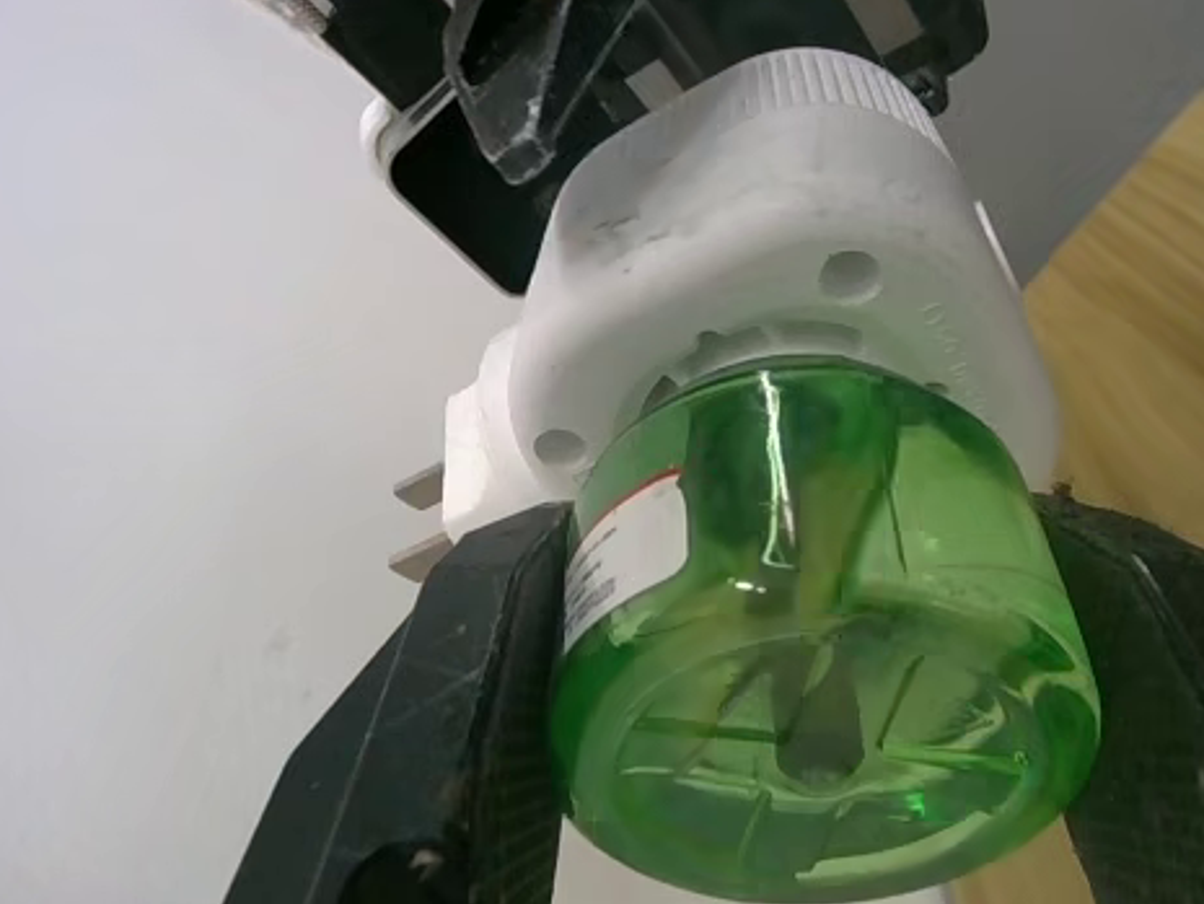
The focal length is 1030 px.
- Can you see a bottle?
- yes
